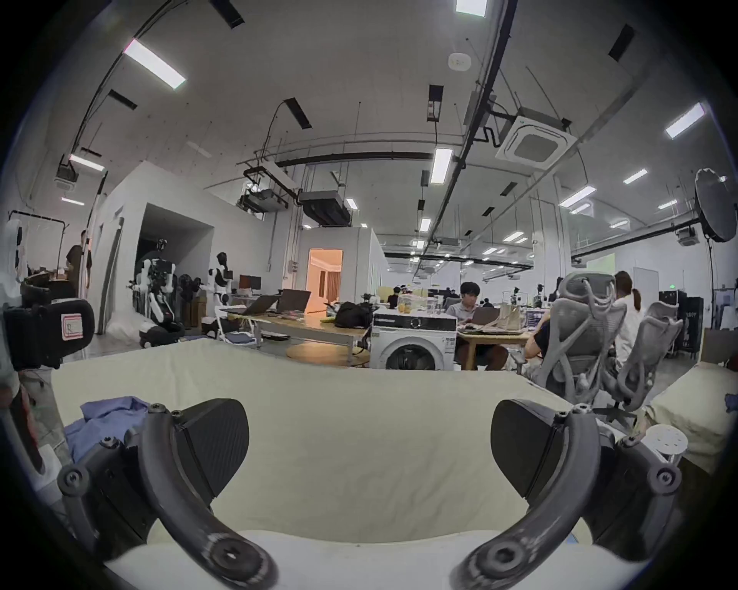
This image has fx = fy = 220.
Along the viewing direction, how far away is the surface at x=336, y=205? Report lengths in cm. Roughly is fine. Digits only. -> 540
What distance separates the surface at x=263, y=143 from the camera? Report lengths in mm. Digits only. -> 4985
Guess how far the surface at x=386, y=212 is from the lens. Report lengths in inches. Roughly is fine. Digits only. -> 354
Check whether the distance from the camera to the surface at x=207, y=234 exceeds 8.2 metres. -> No.
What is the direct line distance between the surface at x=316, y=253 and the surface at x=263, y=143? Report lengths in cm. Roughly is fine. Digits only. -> 396
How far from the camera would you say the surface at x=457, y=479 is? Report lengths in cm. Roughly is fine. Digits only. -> 33
